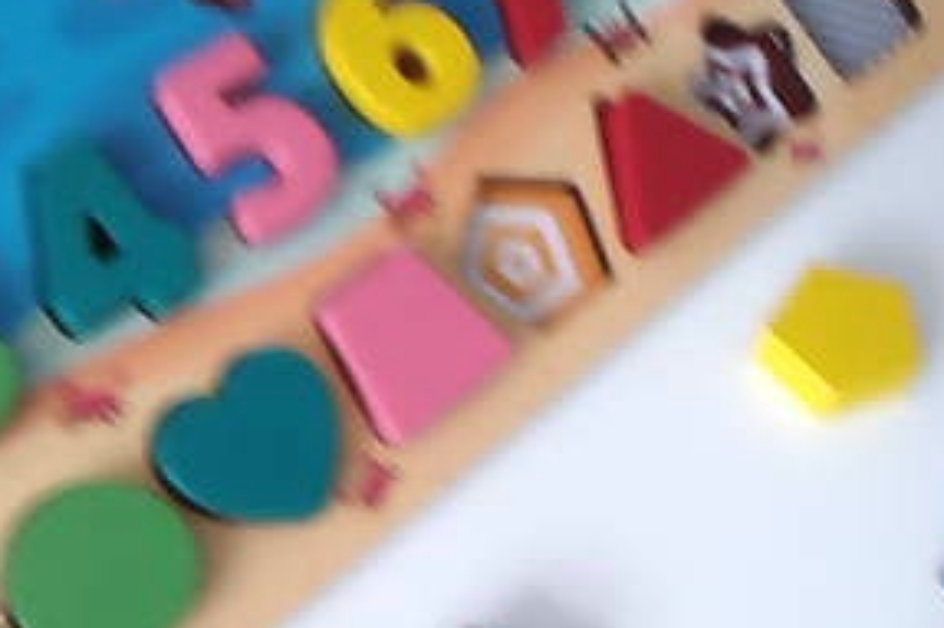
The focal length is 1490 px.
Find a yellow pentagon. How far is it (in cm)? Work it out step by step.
Location: (840, 343)
Edge pixels: (803, 402), (894, 281)
Apparent size = sqrt((894 - 803)^2 + (402 - 281)^2) = 151 px
Actual size: about 3.4 cm
Depth = focal length * actual size / apparent size = 1490 * 3.4 / 151 = 33.5 cm
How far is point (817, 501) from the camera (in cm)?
32.3
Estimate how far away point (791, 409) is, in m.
0.333
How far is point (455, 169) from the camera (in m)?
0.332
